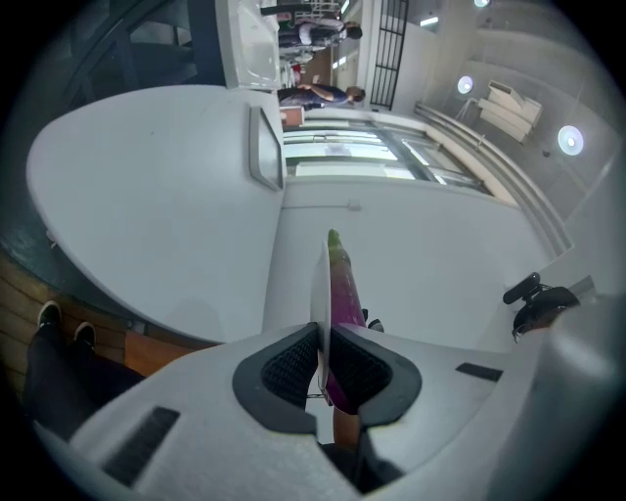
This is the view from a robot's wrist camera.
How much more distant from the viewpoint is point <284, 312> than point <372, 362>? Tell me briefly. by 60.0 cm
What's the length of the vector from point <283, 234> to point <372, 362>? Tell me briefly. About 84.9 cm apart.
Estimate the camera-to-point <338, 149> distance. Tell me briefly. It's 194.4 cm away.
